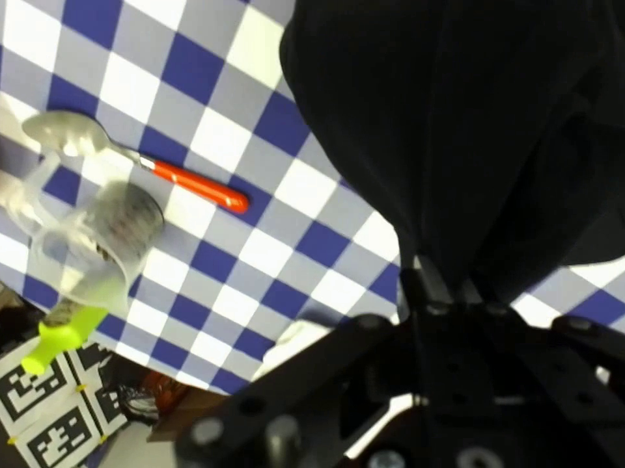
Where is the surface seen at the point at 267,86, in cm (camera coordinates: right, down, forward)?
(-3.4, -11.4, 37.2)

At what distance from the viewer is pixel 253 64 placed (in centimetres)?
36.4

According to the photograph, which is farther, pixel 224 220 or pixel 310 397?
pixel 224 220

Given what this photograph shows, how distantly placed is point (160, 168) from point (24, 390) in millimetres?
1437

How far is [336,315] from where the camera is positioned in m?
0.51

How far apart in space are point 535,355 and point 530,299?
0.37 meters

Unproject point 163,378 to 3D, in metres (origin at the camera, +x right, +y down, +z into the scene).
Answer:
(-0.454, 0.444, 1.501)

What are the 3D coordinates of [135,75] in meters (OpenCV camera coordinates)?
(-0.139, -0.126, 0.392)

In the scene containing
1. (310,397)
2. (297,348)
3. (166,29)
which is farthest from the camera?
(297,348)

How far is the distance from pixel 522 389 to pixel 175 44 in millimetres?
354

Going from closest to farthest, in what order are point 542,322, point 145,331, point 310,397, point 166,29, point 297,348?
point 310,397 → point 166,29 → point 542,322 → point 297,348 → point 145,331

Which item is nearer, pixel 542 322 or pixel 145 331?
pixel 542 322

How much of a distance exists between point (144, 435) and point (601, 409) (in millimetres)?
2079

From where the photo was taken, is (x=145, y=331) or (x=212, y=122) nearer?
(x=212, y=122)

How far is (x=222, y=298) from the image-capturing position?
528mm

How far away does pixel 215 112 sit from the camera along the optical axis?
395mm

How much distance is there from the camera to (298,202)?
43.0 centimetres

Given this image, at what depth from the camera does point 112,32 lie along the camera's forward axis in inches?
14.75

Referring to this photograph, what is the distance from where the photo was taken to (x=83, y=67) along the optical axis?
0.40 meters

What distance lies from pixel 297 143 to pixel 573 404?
13.13 inches

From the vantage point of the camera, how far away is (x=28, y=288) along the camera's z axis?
59.2 cm

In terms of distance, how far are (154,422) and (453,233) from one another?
1.65 m

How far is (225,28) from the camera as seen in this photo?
0.35 metres
